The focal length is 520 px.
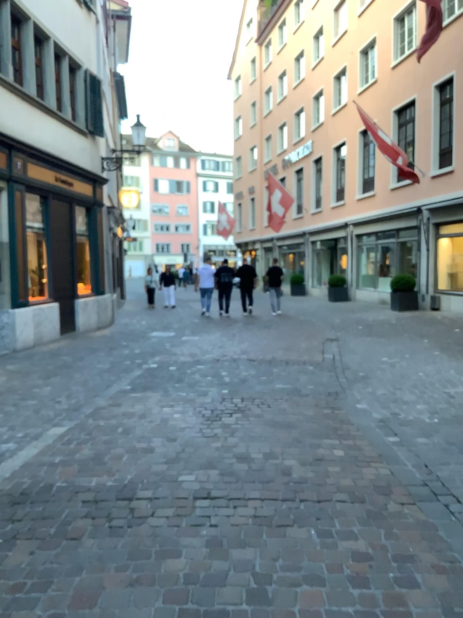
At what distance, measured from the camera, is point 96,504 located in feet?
9.61

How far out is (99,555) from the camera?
7.86 feet

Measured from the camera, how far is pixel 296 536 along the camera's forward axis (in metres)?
2.56

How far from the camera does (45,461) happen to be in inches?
144

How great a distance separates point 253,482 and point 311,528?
24.5 inches

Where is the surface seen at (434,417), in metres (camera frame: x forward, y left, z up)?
(4.54, -1.78, -1.01)

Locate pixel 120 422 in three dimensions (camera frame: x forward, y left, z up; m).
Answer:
(4.46, 0.94, -1.03)

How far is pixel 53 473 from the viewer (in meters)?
3.43

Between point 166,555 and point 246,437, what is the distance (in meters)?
1.74

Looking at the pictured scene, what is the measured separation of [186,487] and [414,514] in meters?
1.31

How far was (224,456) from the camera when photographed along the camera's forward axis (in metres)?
3.64

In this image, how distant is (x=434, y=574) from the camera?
7.46 ft

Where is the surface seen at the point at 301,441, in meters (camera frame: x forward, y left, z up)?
(3.96, -0.54, -1.06)

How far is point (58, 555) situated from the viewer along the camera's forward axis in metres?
2.41

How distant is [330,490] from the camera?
3.11m
